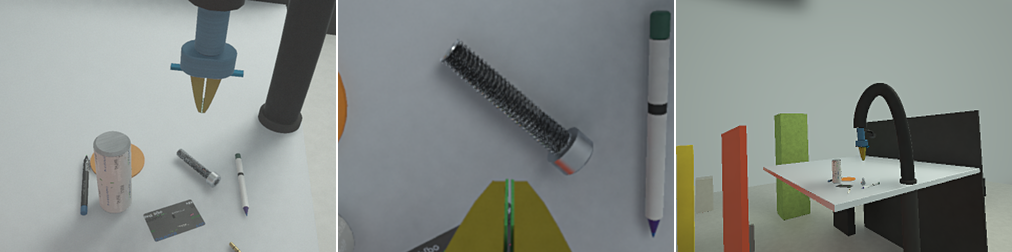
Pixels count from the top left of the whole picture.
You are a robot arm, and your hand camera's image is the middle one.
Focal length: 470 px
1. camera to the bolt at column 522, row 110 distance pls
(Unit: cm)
Roughly 25.1 cm.
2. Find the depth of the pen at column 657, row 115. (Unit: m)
Roughly 0.260 m.
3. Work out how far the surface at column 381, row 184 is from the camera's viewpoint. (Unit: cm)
Roughly 28.9 cm.
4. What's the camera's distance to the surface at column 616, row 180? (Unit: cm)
Roughly 28.8 cm.
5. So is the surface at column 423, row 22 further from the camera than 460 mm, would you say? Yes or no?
No.
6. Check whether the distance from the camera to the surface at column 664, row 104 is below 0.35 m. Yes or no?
Yes.
